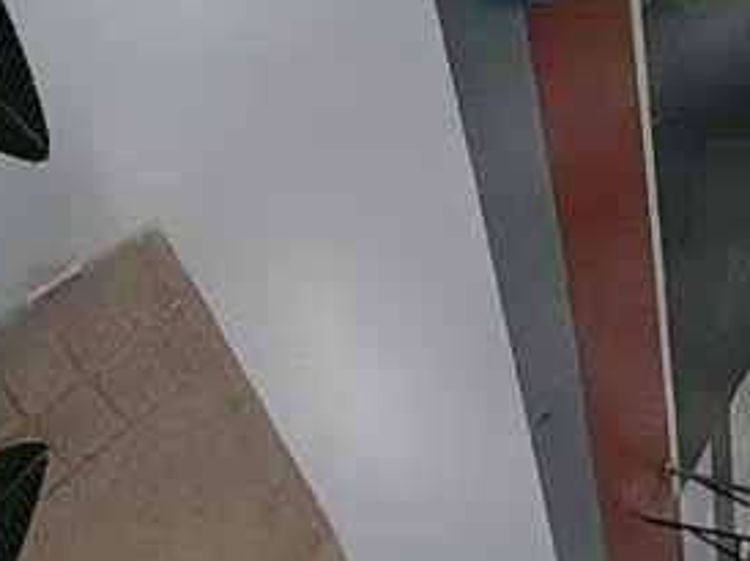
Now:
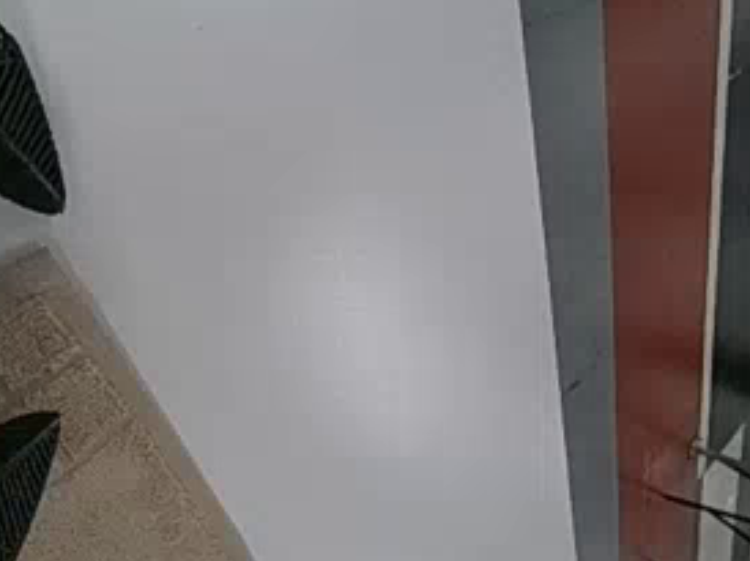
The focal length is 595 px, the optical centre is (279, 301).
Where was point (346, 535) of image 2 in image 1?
[370, 532]
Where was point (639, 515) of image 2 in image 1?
[623, 540]
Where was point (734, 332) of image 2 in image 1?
[689, 357]
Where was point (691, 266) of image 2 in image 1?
[641, 296]
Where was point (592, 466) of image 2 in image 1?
[573, 494]
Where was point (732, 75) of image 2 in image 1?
[654, 120]
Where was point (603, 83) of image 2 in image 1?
[541, 138]
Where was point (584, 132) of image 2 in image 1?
[529, 182]
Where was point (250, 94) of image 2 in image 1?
[287, 214]
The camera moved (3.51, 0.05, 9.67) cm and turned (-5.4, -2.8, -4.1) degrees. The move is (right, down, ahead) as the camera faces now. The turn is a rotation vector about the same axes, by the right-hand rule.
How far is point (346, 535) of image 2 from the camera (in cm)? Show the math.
Same point in image 1: (370, 532)
Lens distortion: small
Without the rotation = (370, 532) rotated by (5.4, 2.8, 4.1) degrees = (382, 478)
Shift in y = 478 - 535 = -57 px
Pixels from centre = 478 - 301 = 177 px
Depth = (focal length * move down - pixels from centre * move ahead) / shift = (595 * 0.05 - 177 * 9.67) / (-57) = (29.75 - 1711.59) / (-57) = -1681.84 / (-57) = 29.5 cm
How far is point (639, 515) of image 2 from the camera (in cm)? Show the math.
Same point in image 1: (623, 540)
Lens distortion: small
Without the rotation = (623, 540) rotated by (5.4, 2.8, 4.1) degrees = (634, 507)
Shift in y = 507 - 515 = -8 px, too small to triangulate
Estimated depth ≈ 277.8 cm
